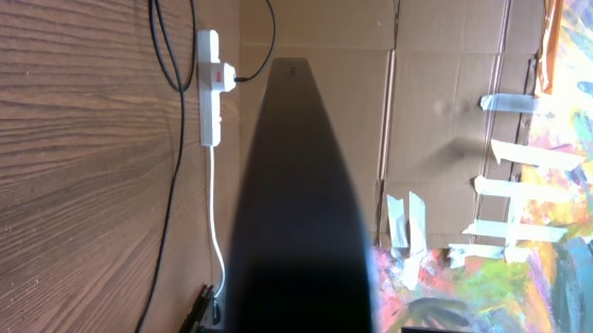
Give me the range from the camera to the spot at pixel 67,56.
27.2 centimetres
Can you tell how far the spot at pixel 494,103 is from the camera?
101.2 centimetres
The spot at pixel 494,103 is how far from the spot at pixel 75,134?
106.8 centimetres
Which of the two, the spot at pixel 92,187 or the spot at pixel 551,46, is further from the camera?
the spot at pixel 551,46
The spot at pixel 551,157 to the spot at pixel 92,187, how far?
121.0 centimetres
